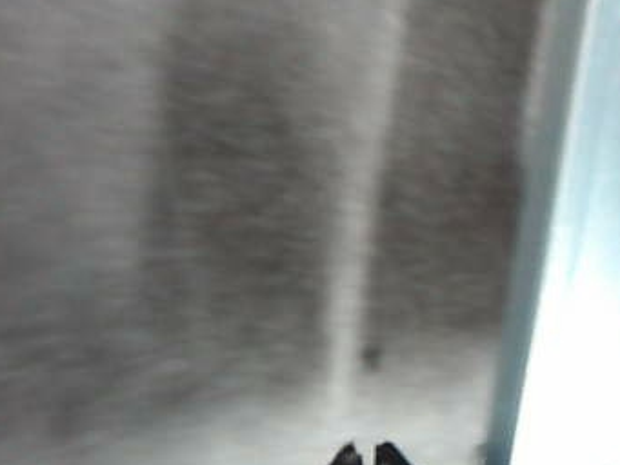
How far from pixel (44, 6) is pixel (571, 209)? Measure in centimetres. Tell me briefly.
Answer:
Just about 7.3 centimetres.
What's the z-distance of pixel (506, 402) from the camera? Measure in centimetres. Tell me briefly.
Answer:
Maybe 11.1 centimetres.
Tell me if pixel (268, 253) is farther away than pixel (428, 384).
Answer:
No.
